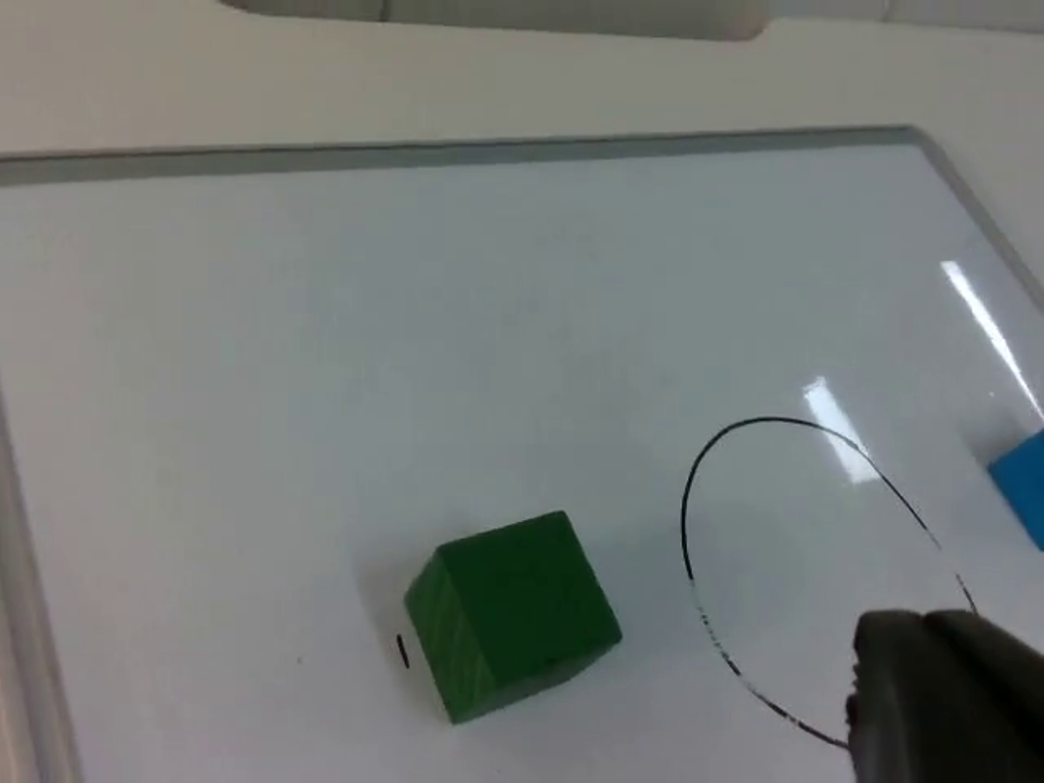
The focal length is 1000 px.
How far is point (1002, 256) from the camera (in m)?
0.624
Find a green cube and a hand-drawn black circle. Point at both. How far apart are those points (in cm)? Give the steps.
Green cube: at (509, 615), depth ≈ 31.7 cm
Hand-drawn black circle: at (816, 571), depth ≈ 43.7 cm
Offset in the image plane ≈ 13.1 cm
Depth offset = 43.7 − 31.7 = 12.0 cm
Total distance = √(offset in the image plane² + depth offset²) = √(13.1² + 12.0²) = 17.8 cm
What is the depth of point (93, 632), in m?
0.323
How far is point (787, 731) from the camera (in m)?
0.390
